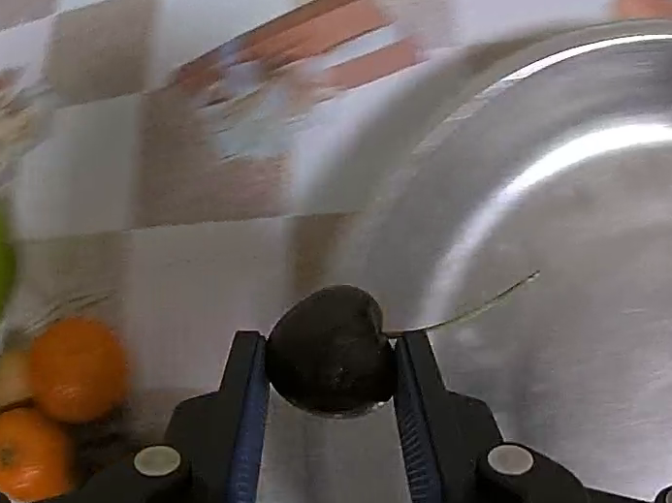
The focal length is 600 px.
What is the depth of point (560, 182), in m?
0.19
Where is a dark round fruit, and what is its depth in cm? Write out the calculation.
Pixel: (329, 351)
Edge pixels: (310, 294), (345, 414)
Apparent size = √((345 − 310)² + (414 − 294)²) = 125 px
Real size ≈ 2.7 cm
Distance from the camera = focal length × real size / apparent size = 600 × 2.7 / 125 = 13.0 cm
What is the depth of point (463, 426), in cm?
8.6
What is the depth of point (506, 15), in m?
0.22
